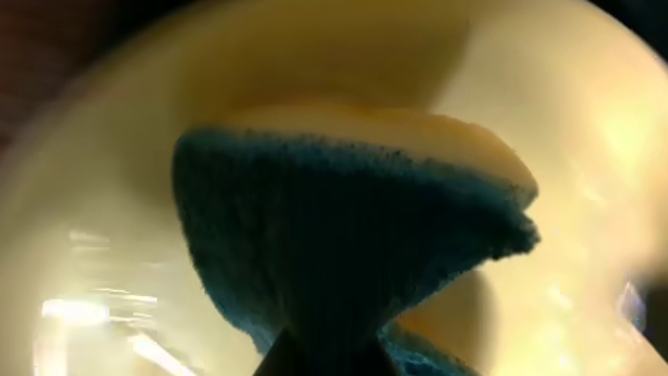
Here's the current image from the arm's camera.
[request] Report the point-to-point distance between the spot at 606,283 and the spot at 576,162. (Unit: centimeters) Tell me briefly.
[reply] Somewhere around 3.9cm.
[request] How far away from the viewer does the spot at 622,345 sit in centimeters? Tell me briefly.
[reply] Roughly 15.1cm.
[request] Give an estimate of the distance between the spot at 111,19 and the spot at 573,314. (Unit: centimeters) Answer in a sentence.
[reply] It comes to 14.9cm.
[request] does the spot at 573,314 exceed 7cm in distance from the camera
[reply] Yes
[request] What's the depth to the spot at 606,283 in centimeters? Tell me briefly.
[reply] Roughly 14.3cm from the viewpoint.
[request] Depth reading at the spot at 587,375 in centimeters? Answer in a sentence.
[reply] It's about 15.3cm away.
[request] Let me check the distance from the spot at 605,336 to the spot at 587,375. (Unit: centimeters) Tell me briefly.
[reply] 1.4cm or so.
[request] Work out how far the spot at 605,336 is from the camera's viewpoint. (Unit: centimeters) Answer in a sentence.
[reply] I'd estimate 15.0cm.
